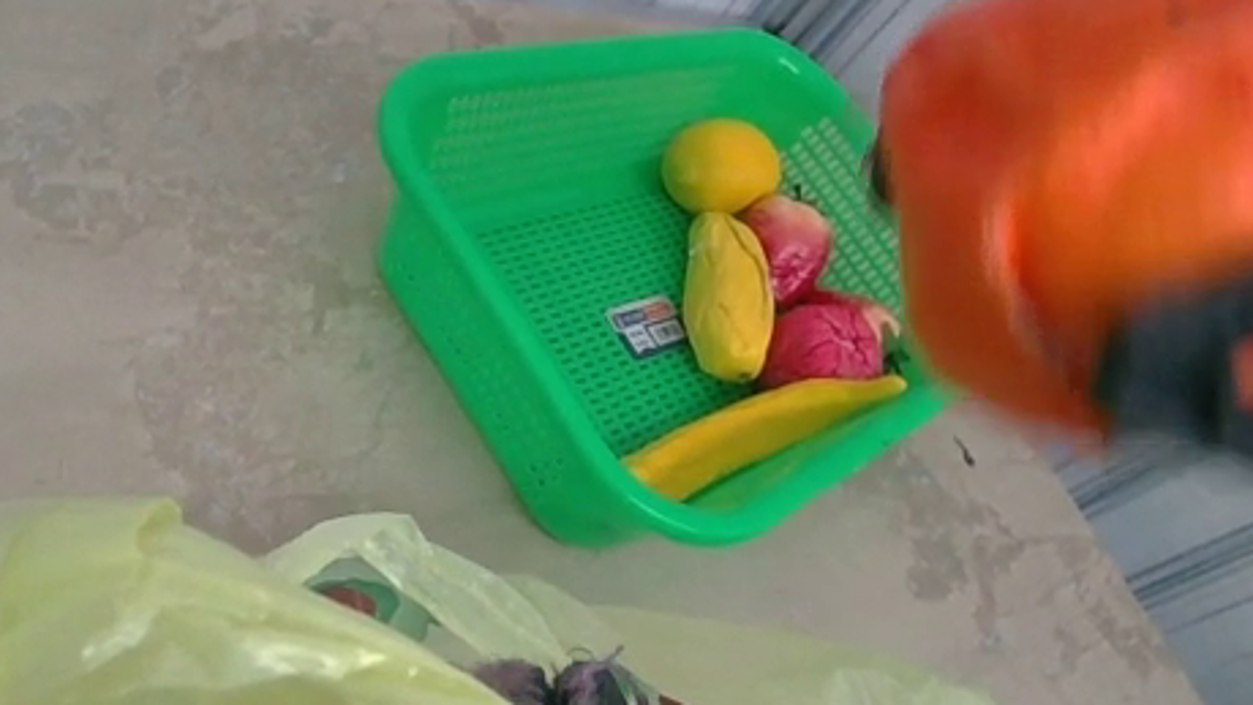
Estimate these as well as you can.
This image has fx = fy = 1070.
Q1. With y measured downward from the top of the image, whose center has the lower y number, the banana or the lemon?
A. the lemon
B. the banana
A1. A

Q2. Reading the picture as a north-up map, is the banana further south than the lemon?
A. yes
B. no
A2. A

